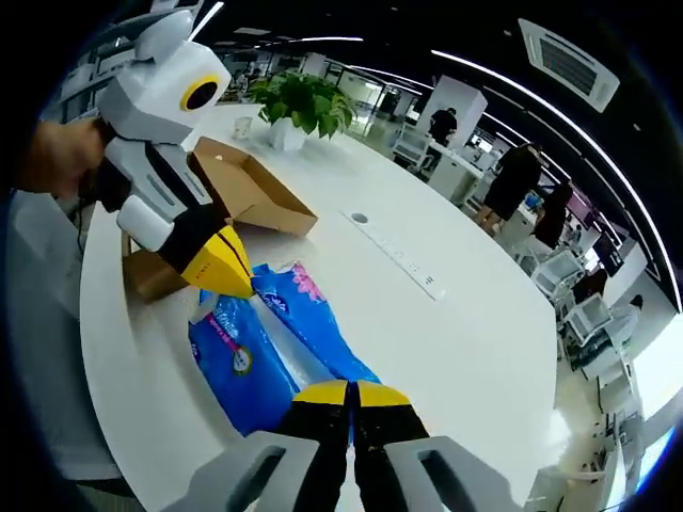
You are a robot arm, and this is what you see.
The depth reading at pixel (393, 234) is 523 millimeters.
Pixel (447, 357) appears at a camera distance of 331 millimeters.
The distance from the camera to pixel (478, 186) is 2434 millimeters.
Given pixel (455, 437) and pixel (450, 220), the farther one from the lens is pixel (450, 220).
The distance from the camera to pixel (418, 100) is 4442 millimeters.
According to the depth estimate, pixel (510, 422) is 268 millimeters from the camera.
